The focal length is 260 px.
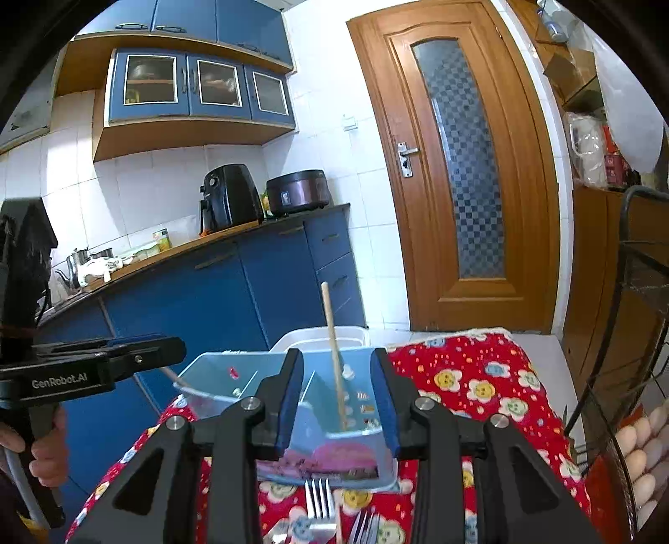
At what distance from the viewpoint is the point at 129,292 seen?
474 mm

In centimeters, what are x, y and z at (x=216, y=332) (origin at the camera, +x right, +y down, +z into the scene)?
(-36.0, 12.7, 71.2)

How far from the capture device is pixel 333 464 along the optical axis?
17.8cm

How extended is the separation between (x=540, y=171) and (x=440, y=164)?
1.674 ft

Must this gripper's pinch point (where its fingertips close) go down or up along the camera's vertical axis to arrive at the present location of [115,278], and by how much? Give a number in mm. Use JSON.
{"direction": "up", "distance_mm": 64}

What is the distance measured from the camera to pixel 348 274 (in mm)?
1424

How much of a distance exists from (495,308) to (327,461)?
51.36 inches

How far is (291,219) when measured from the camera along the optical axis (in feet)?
3.21

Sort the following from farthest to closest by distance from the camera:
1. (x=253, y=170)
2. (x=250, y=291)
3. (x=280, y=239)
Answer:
(x=253, y=170) → (x=280, y=239) → (x=250, y=291)

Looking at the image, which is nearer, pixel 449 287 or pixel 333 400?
pixel 333 400

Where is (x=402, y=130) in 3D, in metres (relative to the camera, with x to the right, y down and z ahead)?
(0.328, -0.783, 1.047)

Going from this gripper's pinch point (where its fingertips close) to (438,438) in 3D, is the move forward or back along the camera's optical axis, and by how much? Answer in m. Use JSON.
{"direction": "back", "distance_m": 0.069}

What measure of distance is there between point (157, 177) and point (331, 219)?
2.976 feet

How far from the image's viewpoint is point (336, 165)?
1307mm

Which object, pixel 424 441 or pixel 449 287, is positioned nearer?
pixel 424 441

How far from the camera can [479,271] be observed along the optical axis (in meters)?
1.16

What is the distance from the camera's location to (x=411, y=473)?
202 mm

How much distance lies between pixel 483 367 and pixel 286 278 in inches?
31.70

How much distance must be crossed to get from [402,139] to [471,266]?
2.362ft

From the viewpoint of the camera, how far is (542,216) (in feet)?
2.90

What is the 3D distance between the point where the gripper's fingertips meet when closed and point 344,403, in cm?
10.4

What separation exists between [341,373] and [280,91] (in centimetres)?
158.7

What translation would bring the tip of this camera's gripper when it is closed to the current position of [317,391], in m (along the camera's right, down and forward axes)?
(-0.017, 0.050, 0.079)

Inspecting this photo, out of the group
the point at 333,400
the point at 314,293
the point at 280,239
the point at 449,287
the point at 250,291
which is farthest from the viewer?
the point at 449,287

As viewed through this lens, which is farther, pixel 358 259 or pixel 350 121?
pixel 358 259

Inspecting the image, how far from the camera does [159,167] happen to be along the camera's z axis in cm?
90.1

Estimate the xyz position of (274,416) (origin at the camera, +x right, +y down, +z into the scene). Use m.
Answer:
(-0.020, 0.041, 0.075)
